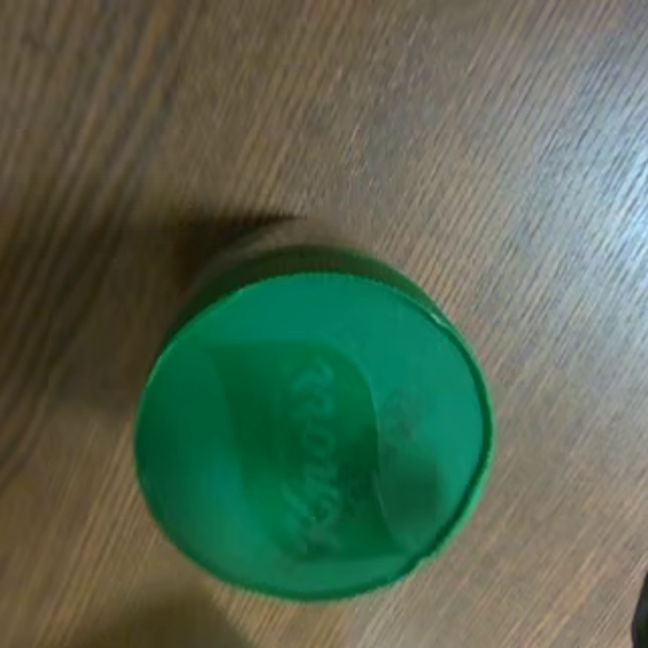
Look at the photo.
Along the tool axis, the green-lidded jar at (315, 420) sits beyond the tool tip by 1.2 in.
